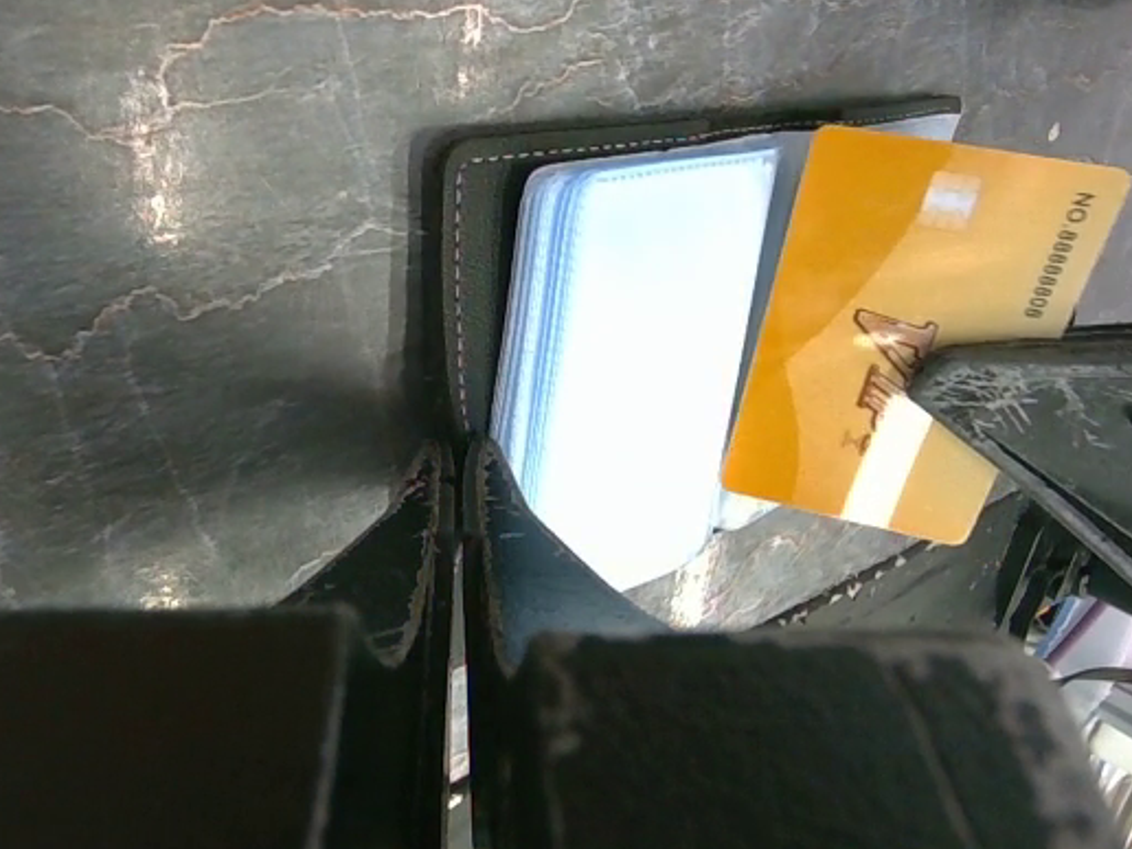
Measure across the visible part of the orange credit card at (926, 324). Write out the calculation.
Physical size: about 8.3 cm
Edges: (872, 525), (975, 148)
Size in the image = sqrt((975 - 872)^2 + (525 - 148)^2) = 391 px
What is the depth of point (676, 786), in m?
0.030
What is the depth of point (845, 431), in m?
0.182
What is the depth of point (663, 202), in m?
0.151
